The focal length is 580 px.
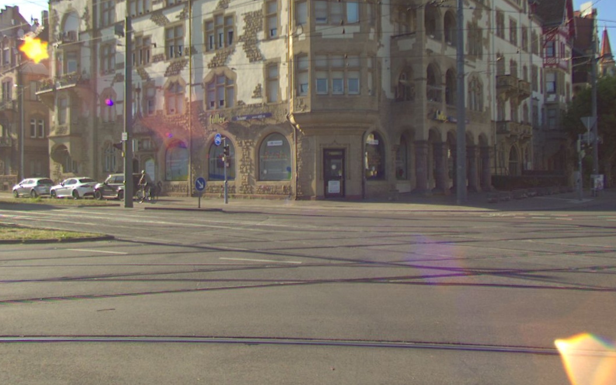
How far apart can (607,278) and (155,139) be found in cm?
3437

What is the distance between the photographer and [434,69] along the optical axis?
3892 centimetres

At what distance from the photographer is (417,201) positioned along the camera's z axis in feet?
92.7

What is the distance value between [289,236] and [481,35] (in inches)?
1277

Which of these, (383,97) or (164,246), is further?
(383,97)

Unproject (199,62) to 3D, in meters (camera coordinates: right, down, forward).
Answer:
(-6.94, -8.10, 36.38)

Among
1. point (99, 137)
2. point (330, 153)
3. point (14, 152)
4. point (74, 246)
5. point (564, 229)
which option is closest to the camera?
point (74, 246)

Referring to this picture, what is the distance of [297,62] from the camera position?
30.7 meters

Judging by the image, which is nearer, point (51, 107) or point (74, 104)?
point (74, 104)

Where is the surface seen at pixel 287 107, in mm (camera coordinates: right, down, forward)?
(-1180, -4583, 32253)

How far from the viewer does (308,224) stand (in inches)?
640

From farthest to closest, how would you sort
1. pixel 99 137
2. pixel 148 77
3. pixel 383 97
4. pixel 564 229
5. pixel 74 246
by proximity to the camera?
1. pixel 99 137
2. pixel 148 77
3. pixel 383 97
4. pixel 564 229
5. pixel 74 246

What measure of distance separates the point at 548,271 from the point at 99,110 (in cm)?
4007

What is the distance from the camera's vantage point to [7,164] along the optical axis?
5213 cm

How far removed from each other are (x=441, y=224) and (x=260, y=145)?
19.2 meters

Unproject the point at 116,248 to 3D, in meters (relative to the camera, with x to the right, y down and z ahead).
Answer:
(-3.64, 1.04, 10.79)

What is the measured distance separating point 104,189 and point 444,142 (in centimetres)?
2121

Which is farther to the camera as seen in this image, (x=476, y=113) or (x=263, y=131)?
(x=476, y=113)

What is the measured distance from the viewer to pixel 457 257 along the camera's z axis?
9.95m

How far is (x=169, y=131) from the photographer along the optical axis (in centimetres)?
3825

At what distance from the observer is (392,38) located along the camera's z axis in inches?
1364

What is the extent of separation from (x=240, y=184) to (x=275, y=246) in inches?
930

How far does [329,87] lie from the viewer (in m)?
30.4
